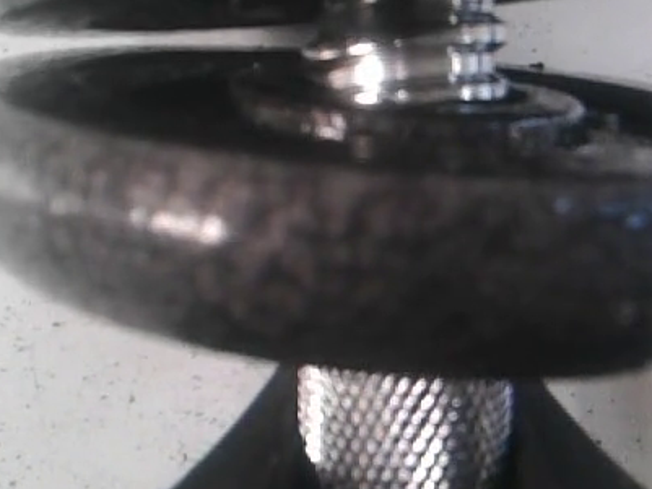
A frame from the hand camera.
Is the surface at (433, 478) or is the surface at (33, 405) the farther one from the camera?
I think the surface at (33, 405).

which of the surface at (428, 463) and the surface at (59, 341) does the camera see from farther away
The surface at (59, 341), by depth.

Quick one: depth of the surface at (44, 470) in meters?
0.150 m or so.

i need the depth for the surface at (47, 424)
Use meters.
It's roughly 0.149 m from the lens.

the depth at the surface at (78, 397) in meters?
I'd estimate 0.150 m.

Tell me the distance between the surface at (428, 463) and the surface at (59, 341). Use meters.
Close to 0.089 m.

